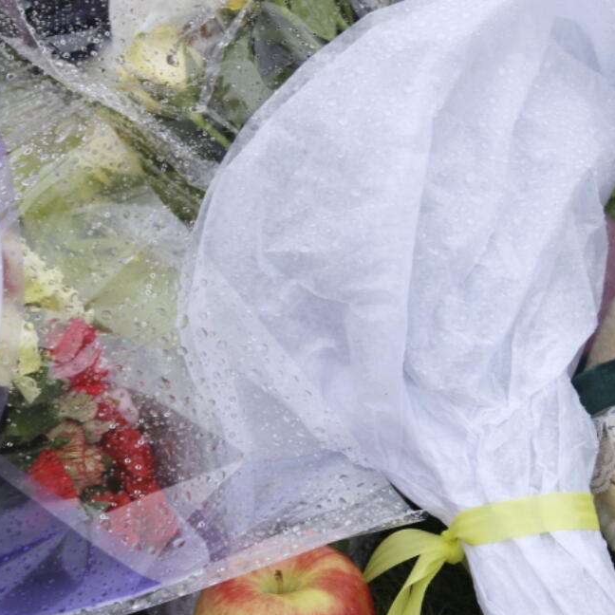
I need the actual distance from the bouquet of flowers at (x=76, y=413) to the surface at (x=187, y=302), not the on-screen one. Use cm. Tell me briefly.
=> Estimated: 6.7 cm.
How far away from the viewer does the bouquet of flowers at (x=76, y=413) sit? Use cm. Tell me briefly.
=> Somewhere near 70.9 cm.
Guess how far the surface at (x=187, y=302) is from the lens. Use cm. Tell me briefly.
=> 72.6 cm.
The surface at (x=133, y=193) is how far from the camera? Use cm. Tell me briefly.
=> Approximately 74.5 cm.
So how far is the surface at (x=133, y=193) from the surface at (x=389, y=195)? Use cm. Tell me briefly.
=> Close to 11.9 cm.
